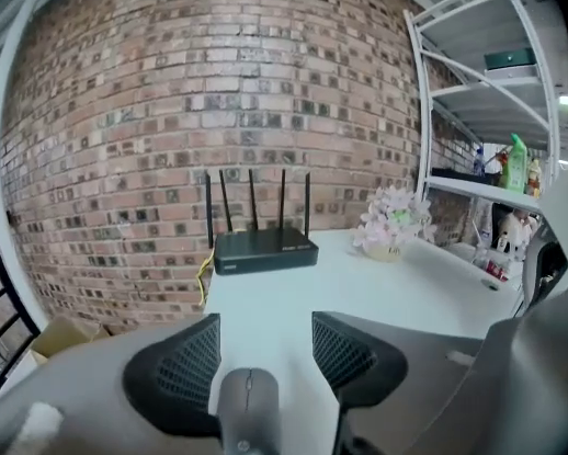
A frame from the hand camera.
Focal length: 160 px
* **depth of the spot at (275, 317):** 24.3 cm
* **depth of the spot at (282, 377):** 15.1 cm
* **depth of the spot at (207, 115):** 44.0 cm
